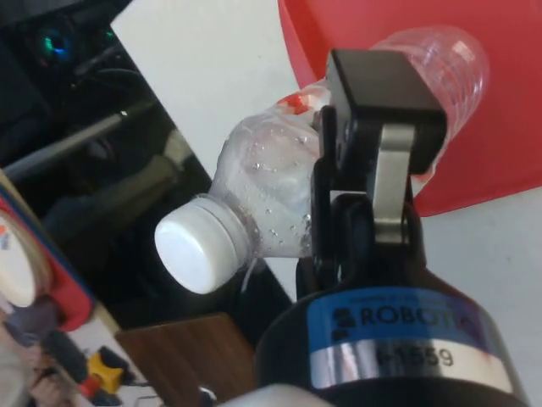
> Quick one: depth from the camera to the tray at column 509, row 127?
419 millimeters
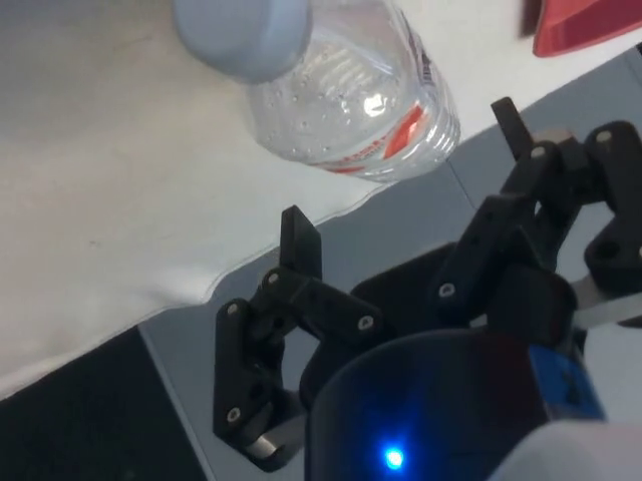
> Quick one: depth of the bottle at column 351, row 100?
196 millimeters
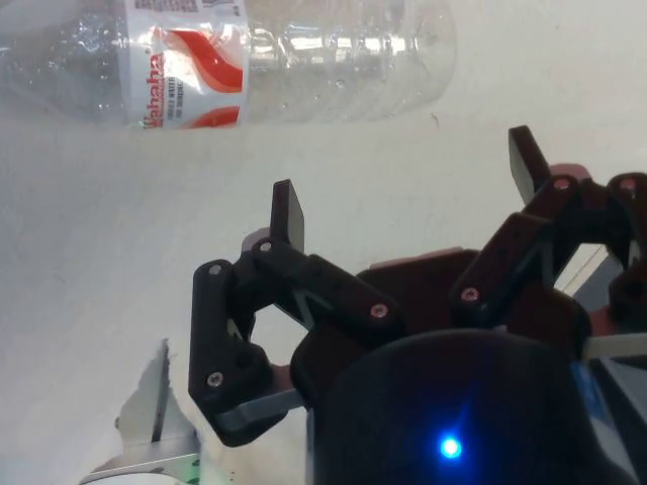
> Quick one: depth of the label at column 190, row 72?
253 millimeters
